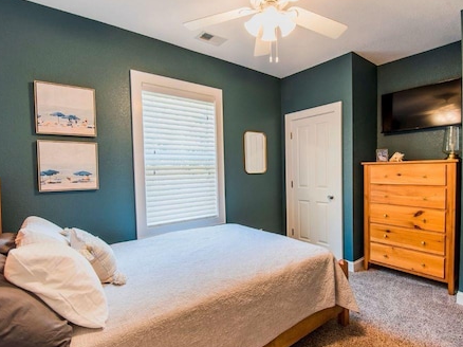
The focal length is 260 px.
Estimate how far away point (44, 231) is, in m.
1.49
